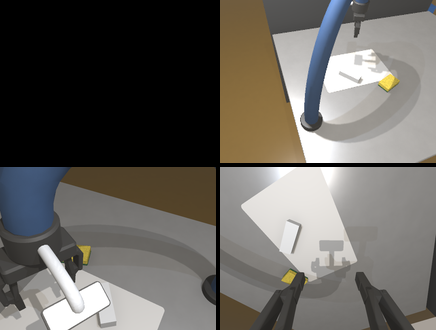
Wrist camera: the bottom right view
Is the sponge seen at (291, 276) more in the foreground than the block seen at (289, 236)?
Nope.
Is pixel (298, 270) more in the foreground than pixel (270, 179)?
Nope.
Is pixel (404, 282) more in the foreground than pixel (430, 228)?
Nope.
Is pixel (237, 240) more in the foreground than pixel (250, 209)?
Nope.
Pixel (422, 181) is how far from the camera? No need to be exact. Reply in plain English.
Roughly 25 cm from the viewpoint.
